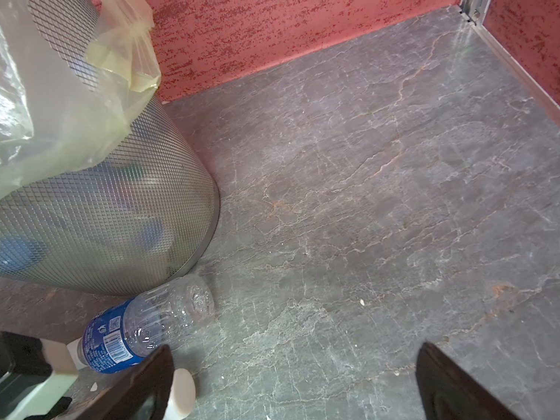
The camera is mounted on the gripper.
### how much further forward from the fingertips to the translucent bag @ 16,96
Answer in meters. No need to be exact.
0.07 metres

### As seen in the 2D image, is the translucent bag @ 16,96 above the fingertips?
yes

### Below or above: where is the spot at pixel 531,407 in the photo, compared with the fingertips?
below

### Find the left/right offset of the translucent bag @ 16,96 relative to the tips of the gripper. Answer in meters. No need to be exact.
0.13 metres left

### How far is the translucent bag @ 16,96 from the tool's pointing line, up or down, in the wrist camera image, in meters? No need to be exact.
0.08 metres up

